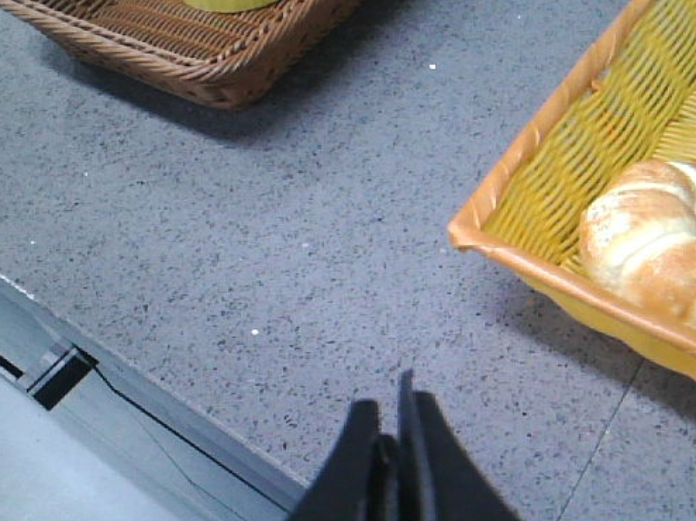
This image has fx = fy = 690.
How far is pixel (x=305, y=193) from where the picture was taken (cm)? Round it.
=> around 43 cm
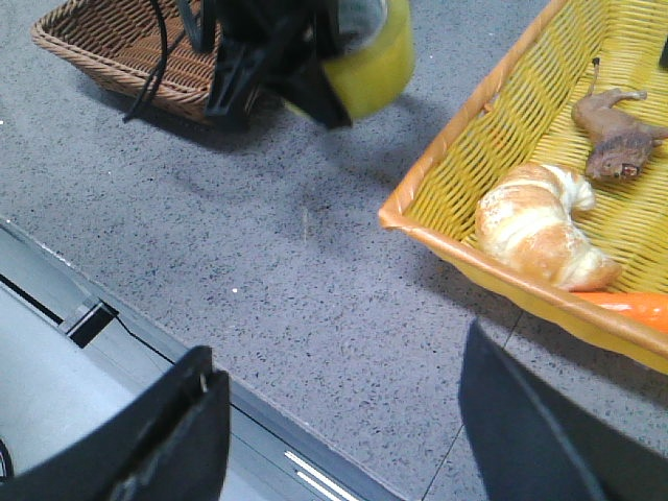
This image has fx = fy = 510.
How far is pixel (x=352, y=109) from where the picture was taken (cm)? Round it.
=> around 36 cm
